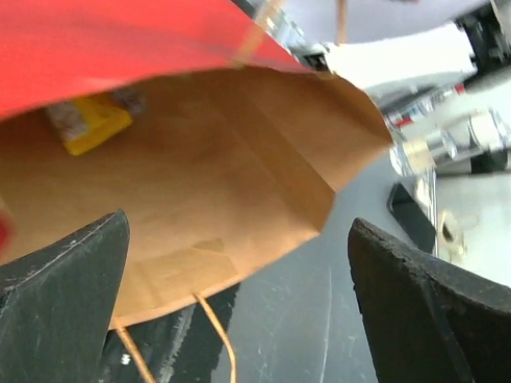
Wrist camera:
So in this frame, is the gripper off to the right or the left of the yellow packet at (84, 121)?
right
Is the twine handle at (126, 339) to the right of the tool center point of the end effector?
no
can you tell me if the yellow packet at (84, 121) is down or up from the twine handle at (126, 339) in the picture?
up
